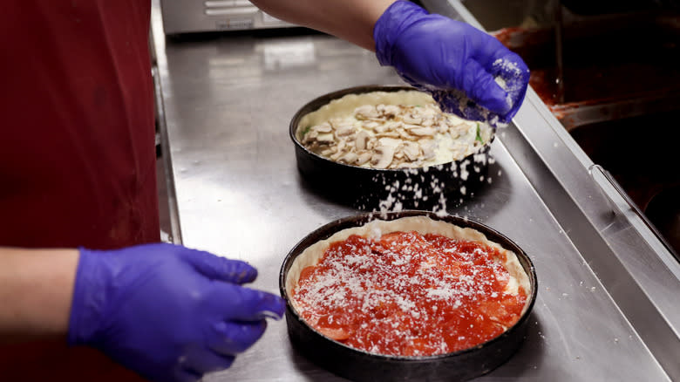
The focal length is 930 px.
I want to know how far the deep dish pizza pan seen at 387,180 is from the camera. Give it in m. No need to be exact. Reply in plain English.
Estimated at 1.1 metres.
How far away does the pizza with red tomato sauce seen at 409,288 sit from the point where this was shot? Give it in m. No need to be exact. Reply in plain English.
About 1.0 metres.
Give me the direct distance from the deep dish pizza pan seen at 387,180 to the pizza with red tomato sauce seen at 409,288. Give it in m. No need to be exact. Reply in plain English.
Best guess: 0.2 metres.
